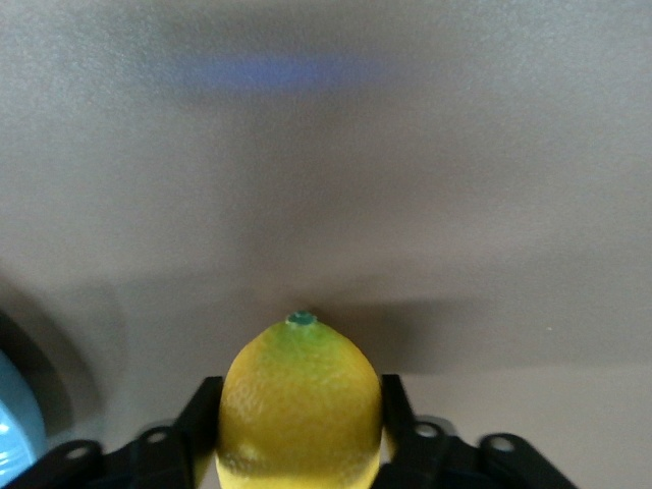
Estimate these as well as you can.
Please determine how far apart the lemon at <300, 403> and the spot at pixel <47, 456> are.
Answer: The distance is about 67mm.
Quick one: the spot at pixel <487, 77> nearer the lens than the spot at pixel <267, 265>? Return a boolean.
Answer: True
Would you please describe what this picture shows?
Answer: A yellow lemon with a greenish tip is held between two black gripper fingers above a plain greyish surface, with part of a shiny light-blue object at the left edge.
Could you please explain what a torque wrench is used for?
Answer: A torque wrench is used to tighten a bolt or nut to a specific torque.
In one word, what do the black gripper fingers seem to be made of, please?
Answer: Plastic
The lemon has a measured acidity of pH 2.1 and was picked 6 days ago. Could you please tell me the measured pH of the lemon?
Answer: The lemon's measured pH is 2.1.
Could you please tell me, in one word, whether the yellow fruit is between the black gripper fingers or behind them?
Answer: Between
